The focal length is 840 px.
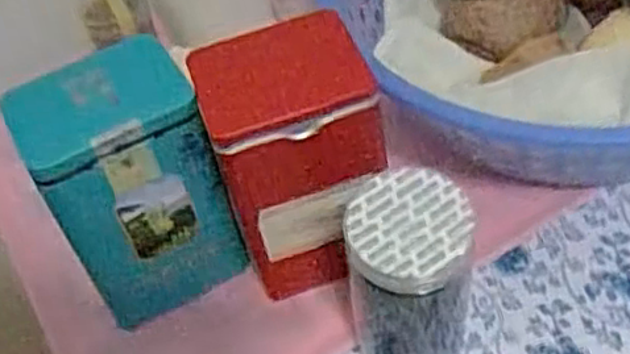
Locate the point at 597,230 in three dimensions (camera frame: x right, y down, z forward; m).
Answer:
(0.166, 0.032, 0.488)

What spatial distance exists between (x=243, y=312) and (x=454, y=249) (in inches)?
7.05

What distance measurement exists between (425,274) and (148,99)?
6.28 inches

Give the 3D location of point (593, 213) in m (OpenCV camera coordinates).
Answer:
(0.166, 0.022, 0.495)

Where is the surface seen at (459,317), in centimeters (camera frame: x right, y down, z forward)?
(7.9, 7.7, 46.1)

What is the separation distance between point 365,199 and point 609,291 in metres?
0.177

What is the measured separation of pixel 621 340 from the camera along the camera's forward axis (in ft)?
1.460

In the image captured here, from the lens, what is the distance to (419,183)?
1.235ft

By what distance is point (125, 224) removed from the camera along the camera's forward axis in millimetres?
436

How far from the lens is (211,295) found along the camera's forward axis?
1.647ft

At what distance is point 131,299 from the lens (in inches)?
19.00

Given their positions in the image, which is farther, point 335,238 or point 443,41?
point 443,41

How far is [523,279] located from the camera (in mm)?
479

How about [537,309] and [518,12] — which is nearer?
[537,309]

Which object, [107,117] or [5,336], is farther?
[5,336]

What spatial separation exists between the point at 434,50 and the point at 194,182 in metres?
0.209

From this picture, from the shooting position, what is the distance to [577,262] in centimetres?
47.9

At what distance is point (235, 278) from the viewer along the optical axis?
50.5 centimetres

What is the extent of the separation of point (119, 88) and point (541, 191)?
25.7 centimetres

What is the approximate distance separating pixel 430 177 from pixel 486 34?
21.6 cm

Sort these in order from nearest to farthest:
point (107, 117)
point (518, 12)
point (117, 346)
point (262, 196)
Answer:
point (107, 117) < point (262, 196) < point (117, 346) < point (518, 12)

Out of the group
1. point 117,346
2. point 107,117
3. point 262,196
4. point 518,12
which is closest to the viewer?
point 107,117

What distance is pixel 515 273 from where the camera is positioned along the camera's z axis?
18.95 inches
